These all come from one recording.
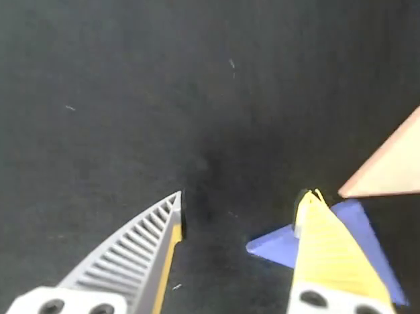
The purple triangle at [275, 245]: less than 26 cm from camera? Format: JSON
{"result": true}
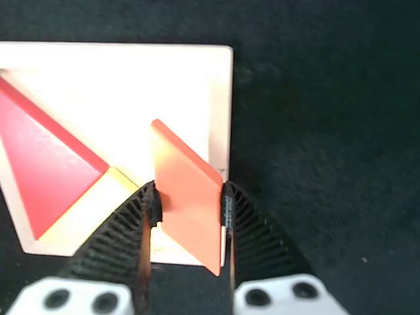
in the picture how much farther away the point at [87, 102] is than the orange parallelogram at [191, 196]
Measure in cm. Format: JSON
{"result_cm": 2}
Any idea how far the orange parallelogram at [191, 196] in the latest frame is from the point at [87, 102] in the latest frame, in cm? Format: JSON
{"result_cm": 7}
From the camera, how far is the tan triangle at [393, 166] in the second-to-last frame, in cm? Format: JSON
{"result_cm": 11}
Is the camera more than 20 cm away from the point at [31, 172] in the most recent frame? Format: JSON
{"result": false}
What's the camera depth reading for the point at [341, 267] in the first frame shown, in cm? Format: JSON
{"result_cm": 9}
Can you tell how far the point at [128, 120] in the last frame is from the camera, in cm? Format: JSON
{"result_cm": 15}
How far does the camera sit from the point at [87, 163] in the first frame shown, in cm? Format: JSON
{"result_cm": 12}
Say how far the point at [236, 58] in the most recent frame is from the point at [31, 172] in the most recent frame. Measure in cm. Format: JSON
{"result_cm": 12}
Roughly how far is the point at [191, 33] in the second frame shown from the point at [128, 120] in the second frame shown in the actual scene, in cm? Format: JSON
{"result_cm": 5}
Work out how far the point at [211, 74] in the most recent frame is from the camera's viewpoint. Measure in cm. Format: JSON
{"result_cm": 13}
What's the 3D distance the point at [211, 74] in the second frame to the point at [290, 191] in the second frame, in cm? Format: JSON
{"result_cm": 8}
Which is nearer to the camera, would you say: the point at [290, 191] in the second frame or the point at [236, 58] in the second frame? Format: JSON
{"result": "point at [236, 58] in the second frame"}
